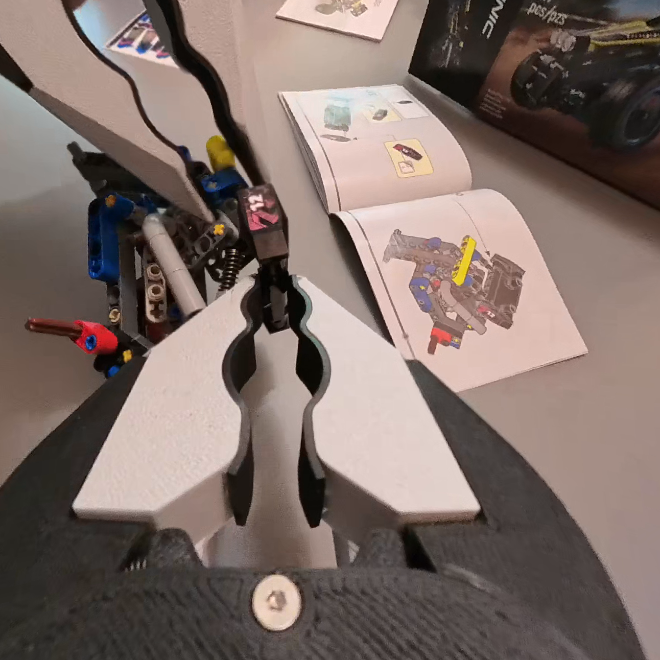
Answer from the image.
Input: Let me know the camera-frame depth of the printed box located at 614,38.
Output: I'd say 26.6 cm.
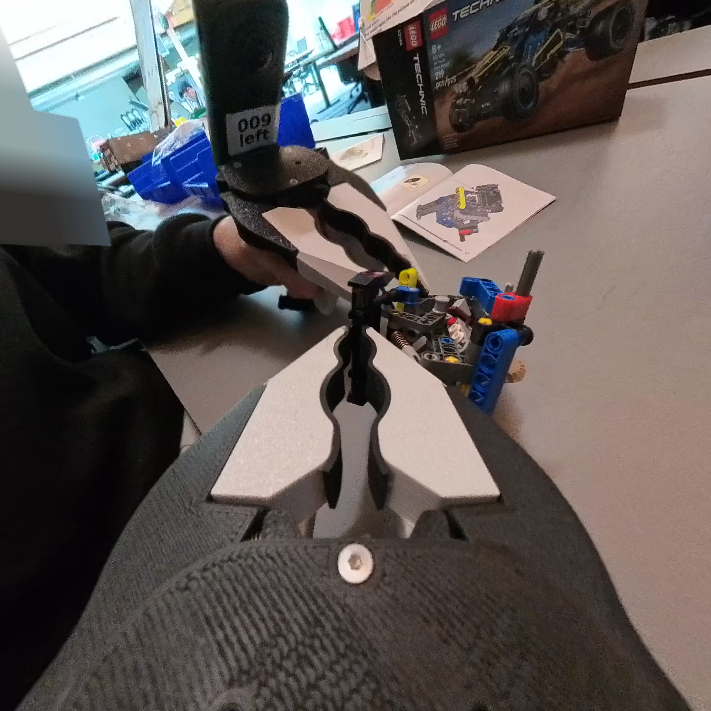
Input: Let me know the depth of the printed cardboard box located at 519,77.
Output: I'd say 31.8 cm.
